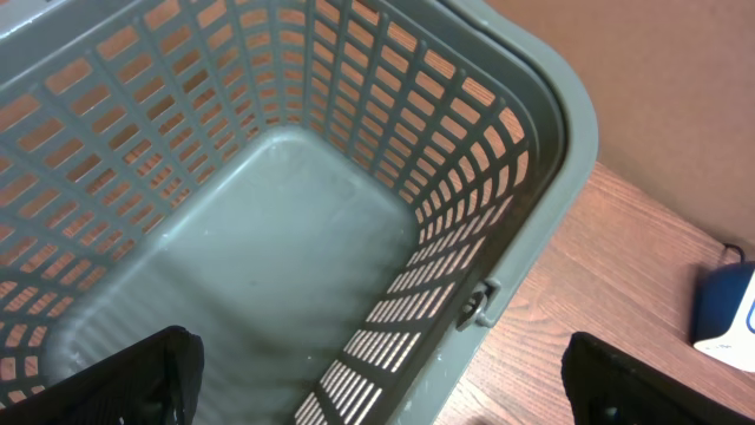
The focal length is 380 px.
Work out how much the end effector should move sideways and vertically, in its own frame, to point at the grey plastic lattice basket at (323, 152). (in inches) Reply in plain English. In gripper coordinates, pointing the fingers straight at the grey plastic lattice basket at (323, 152) calls for a shift of 2.7 inches left and 2.8 inches down.
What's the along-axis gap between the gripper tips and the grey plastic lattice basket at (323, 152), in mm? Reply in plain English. The remaining forward travel before the fingers are even with the grey plastic lattice basket at (323, 152) is 393 millimeters.
